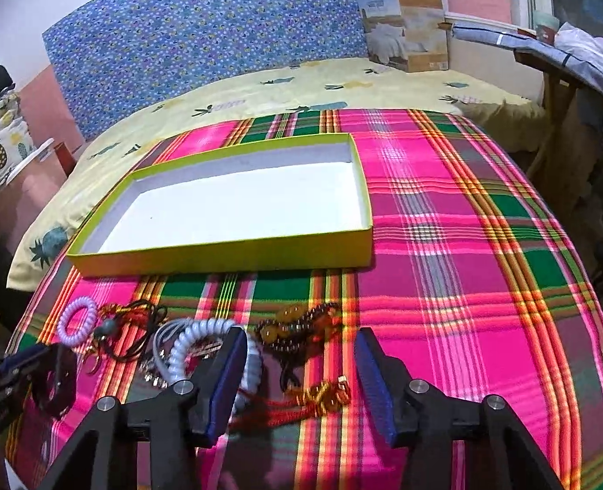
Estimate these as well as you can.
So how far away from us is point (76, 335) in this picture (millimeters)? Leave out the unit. 156
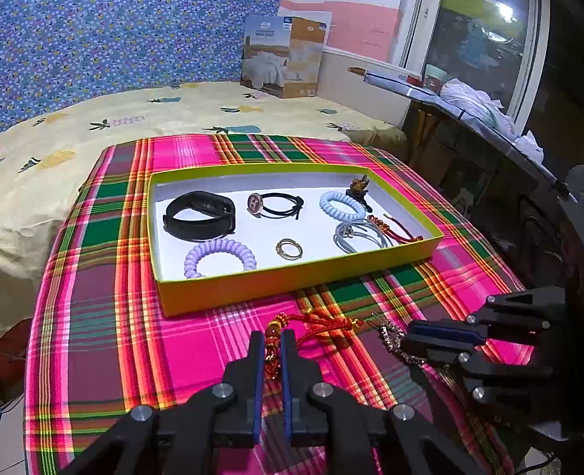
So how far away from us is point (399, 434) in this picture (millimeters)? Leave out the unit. 53
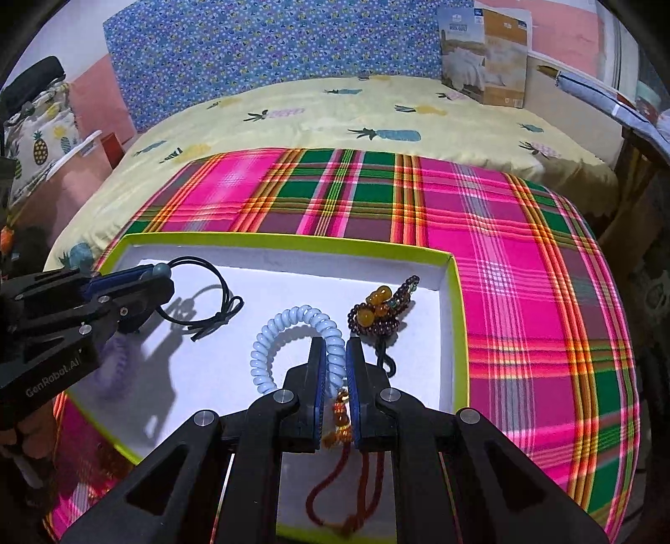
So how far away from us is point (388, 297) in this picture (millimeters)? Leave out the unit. 134
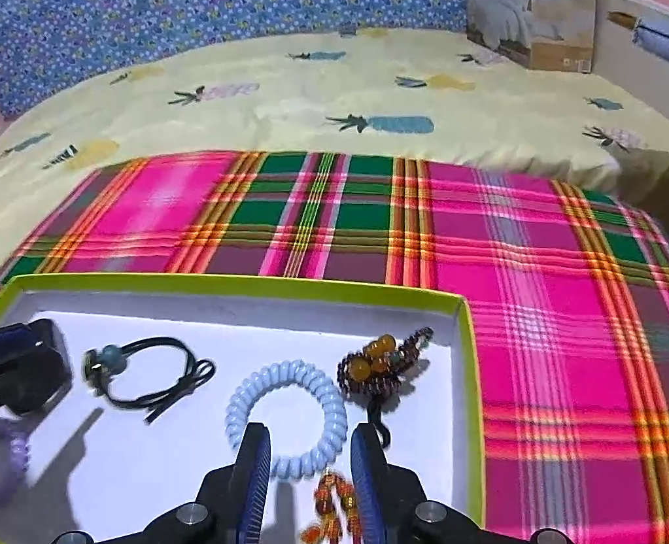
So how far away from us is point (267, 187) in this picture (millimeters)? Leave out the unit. 318
